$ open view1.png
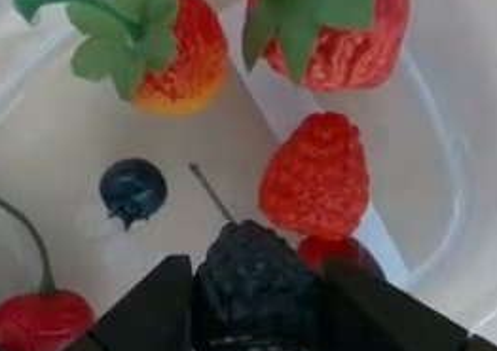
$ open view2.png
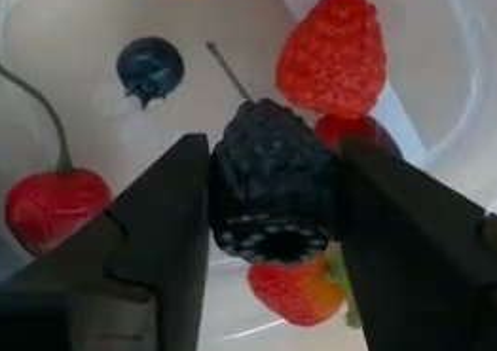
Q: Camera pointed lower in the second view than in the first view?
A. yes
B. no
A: A
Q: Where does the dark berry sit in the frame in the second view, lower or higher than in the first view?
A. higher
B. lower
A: A
